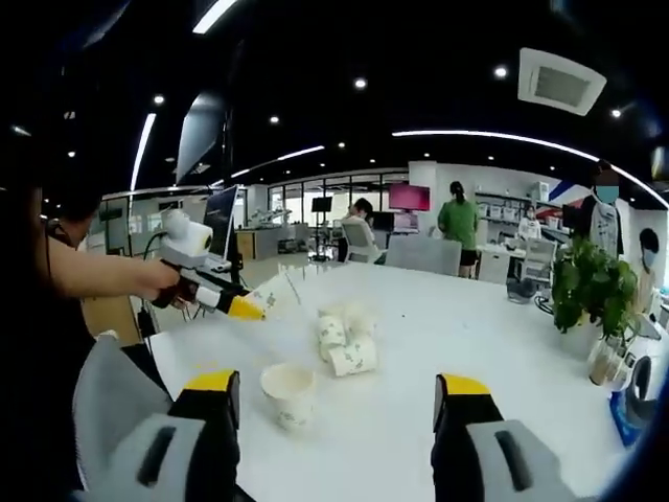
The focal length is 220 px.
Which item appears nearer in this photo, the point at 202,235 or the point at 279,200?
the point at 202,235

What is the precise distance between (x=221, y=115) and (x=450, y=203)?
243.3 centimetres

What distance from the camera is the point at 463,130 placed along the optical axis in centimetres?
265.8

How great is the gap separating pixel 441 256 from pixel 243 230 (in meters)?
4.786

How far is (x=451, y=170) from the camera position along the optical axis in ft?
14.154

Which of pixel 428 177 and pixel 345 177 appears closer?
pixel 428 177

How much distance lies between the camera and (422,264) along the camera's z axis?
1.182 m

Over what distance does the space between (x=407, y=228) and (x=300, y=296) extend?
2.664 metres

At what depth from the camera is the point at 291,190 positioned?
18.479 ft

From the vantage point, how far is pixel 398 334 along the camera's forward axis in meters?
0.540

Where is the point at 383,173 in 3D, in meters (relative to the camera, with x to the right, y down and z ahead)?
(1.223, -2.477, 5.145)

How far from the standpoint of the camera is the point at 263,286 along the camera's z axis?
31.4 centimetres

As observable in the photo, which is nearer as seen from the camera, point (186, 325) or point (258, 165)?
point (186, 325)

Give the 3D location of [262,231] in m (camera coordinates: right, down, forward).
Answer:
(-1.671, -0.888, 4.852)

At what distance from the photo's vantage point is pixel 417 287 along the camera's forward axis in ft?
2.987

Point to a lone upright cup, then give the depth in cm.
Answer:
(289, 393), 24.2 cm

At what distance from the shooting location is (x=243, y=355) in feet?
1.439

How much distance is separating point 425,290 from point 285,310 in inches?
28.73
